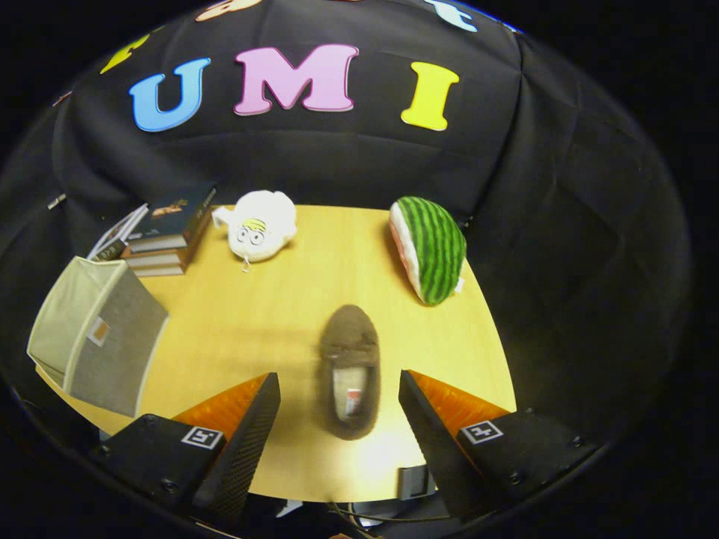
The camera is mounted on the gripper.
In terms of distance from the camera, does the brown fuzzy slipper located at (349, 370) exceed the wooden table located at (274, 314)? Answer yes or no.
No.
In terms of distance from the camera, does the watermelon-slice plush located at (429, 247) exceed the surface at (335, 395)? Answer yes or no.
Yes.
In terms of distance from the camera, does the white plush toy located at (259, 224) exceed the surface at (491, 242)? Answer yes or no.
No.
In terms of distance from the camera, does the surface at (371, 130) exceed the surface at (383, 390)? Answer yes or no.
Yes.
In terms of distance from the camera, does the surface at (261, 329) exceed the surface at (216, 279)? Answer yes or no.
No.
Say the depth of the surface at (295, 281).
484 millimeters.
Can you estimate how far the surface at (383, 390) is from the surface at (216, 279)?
416 millimeters.
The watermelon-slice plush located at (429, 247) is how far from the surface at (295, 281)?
272 millimeters.
